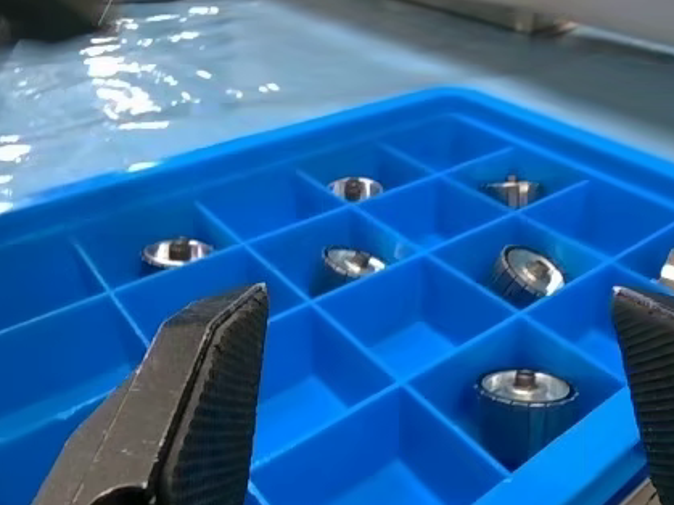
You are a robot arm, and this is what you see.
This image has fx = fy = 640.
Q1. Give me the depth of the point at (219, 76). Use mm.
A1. About 585 millimeters.

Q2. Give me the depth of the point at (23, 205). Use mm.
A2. About 251 millimeters.

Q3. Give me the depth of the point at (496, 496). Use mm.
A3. About 135 millimeters.

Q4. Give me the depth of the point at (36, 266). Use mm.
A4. About 258 millimeters.

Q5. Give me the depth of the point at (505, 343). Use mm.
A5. About 215 millimeters.

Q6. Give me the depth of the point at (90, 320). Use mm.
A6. About 226 millimeters.

